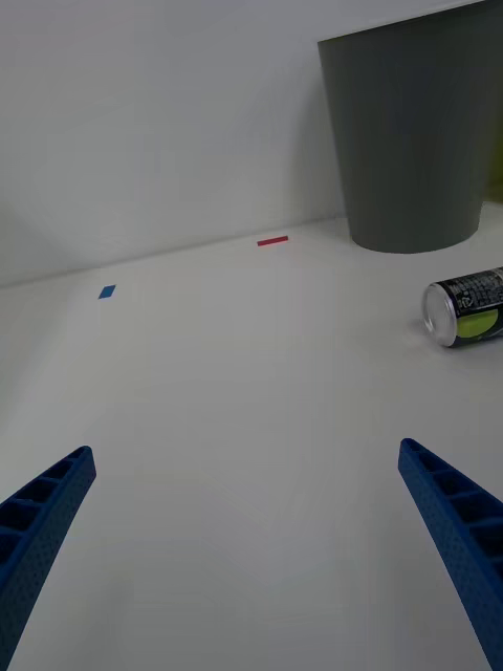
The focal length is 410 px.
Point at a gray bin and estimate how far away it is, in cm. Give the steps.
Position in the image: (414, 135)
Endpoints: (409, 20), (446, 247)
Size in pixels = √((446 − 409)² + (247 − 20)²) = 230 px
Actual size ≈ 23.1 cm
Depth = focal length × actual size ÷ size in pixels = 410 × 23.1 ÷ 230 = 41.2 cm
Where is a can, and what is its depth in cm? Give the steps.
Position in the image: (467, 311)
Endpoints: (459, 276), (474, 343)
Size in pixels = √((474 − 459)² + (343 − 276)²) = 69 px
Actual size ≈ 5.4 cm
Depth = focal length × actual size ÷ size in pixels = 410 × 5.4 ÷ 69 = 32.1 cm
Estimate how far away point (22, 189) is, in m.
0.594
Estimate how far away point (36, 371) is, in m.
0.435
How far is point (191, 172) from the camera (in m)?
0.589
